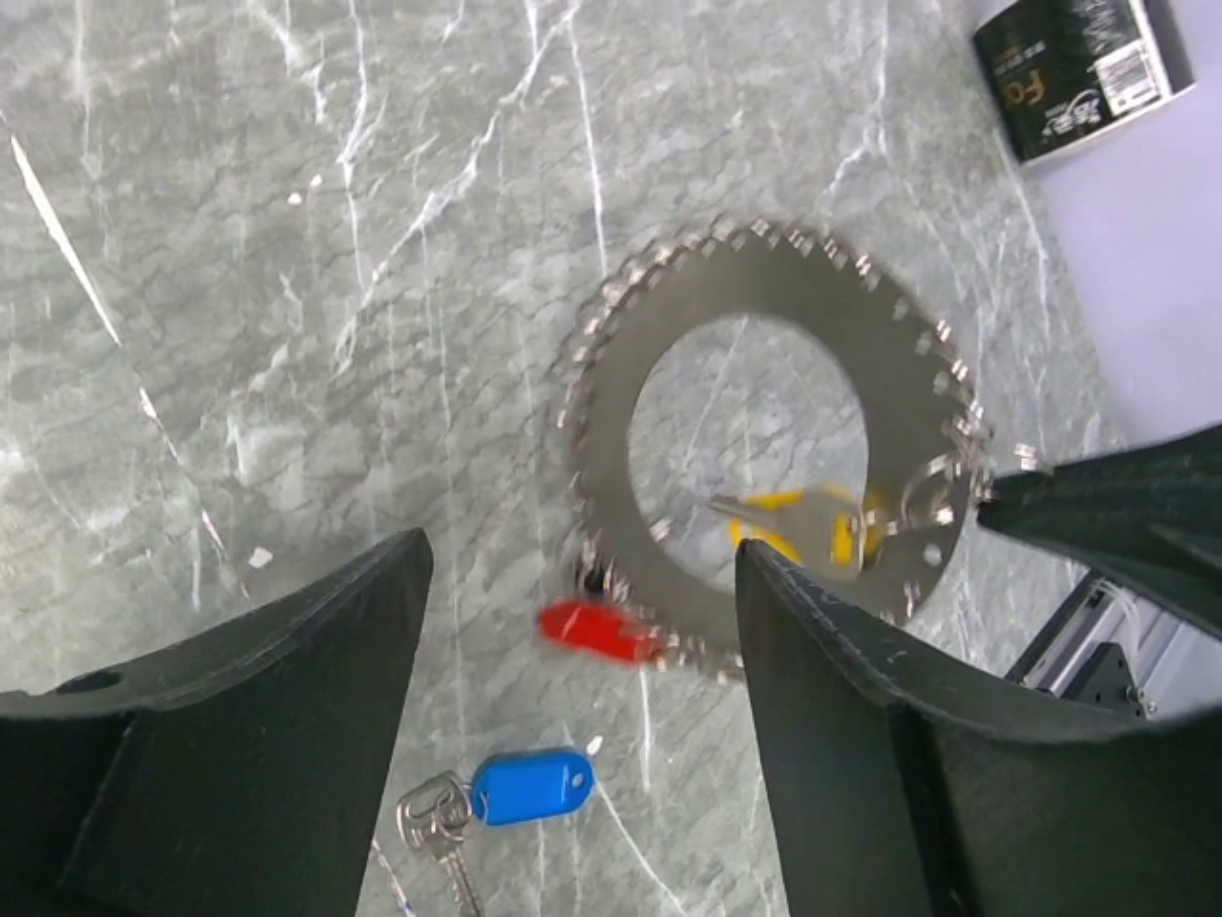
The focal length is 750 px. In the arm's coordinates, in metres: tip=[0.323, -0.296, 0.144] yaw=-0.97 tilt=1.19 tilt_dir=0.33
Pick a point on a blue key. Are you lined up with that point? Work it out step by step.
Blue key: pixel (531, 784)
Going straight down, the gripper lands at: (383, 582)
Gap right in the image ≈ 0.058 m
Gap up in the image ≈ -0.069 m
Image right, in the arm's axes = (cos(yaw), sin(yaw)) = (cos(-0.97), sin(-0.97)) = (0.565, -0.825)
Image up, in the arm's axes = (-sin(yaw), cos(yaw)) = (0.825, 0.565)
Move = gap right × image right + gap up × image up = 0.058 × (0.565, -0.825) + (-0.069) × (0.825, 0.565) = (-0.024, -0.087) m
Goal = tip + move = (0.323, -0.296) + (-0.024, -0.087) = (0.299, -0.383) m
Length of the move = √((-0.024)² + (-0.087)²) = 0.090 m
Lined up (within 0.02 m)? 0.090 ≥ 0.02, so no
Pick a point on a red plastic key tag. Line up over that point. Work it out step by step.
Red plastic key tag: pixel (579, 625)
Going straight down, the gripper lands at: (383, 582)
Gap right in the image ≈ 0.071 m
Gap up in the image ≈ -0.013 m
Image right, in the arm's axes = (cos(yaw), sin(yaw)) = (cos(-0.97), sin(-0.97)) = (0.565, -0.825)
Image up, in the arm's axes = (-sin(yaw), cos(yaw)) = (0.825, 0.565)
Move = gap right × image right + gap up × image up = 0.071 × (0.565, -0.825) + (-0.013) × (0.825, 0.565) = (0.029, -0.066) m
Goal = tip + move = (0.323, -0.296) + (0.029, -0.066) = (0.352, -0.362) m
Length of the move = √(0.029² + (-0.066)²) = 0.072 m
Already lined up (within 0.02 m)? 0.072 ≥ 0.02, so no
